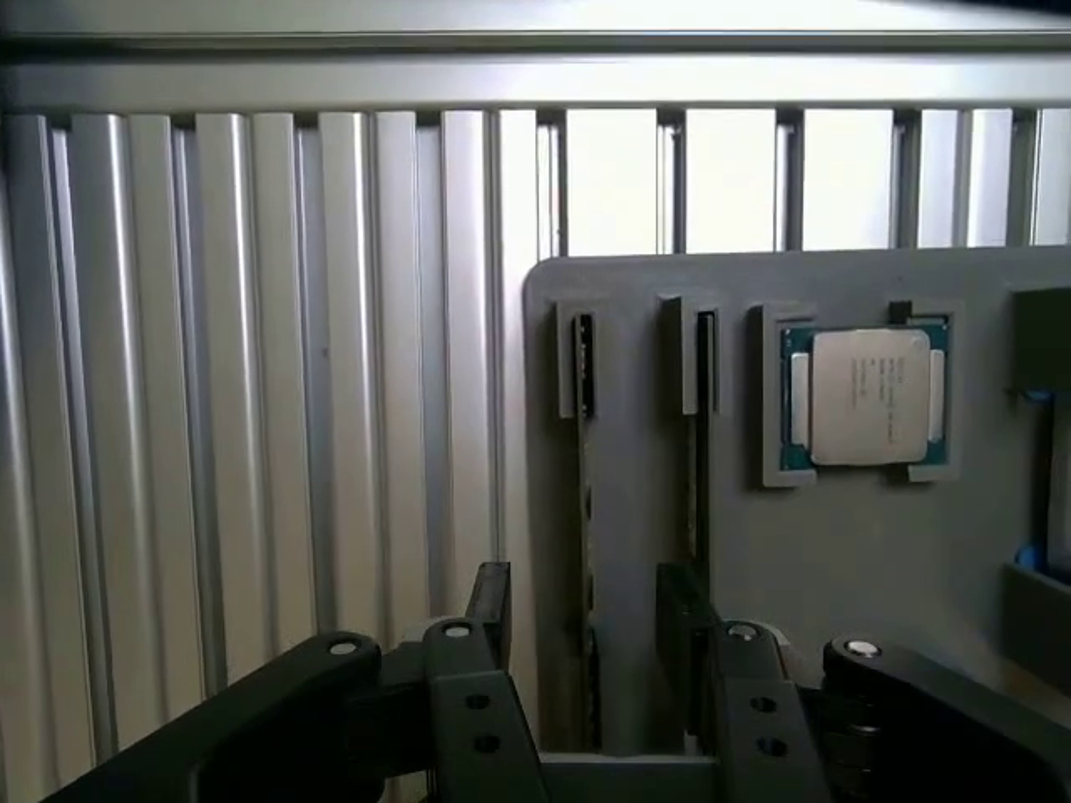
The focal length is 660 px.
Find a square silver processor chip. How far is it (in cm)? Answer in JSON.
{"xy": [867, 372], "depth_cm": 20.3}
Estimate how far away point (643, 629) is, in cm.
22.3
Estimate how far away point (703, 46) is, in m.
0.221
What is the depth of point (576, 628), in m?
0.227
